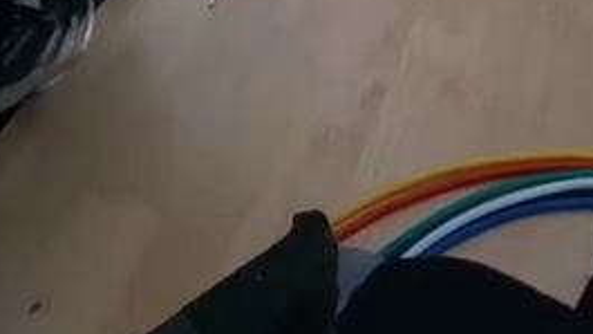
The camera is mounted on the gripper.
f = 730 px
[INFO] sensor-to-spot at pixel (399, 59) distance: 0.40m
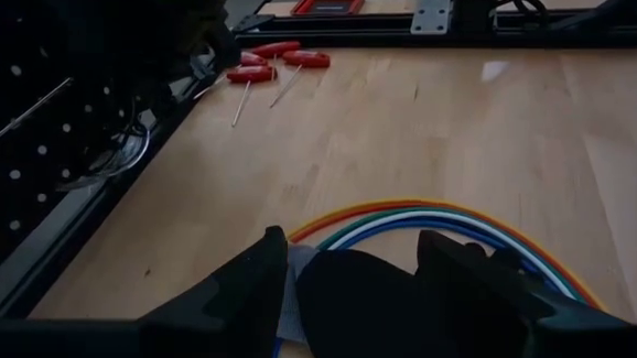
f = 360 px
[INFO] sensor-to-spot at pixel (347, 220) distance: 0.33m
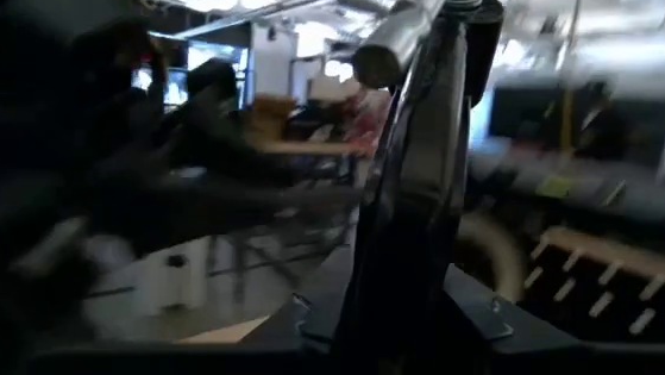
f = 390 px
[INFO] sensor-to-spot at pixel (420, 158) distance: 0.07m
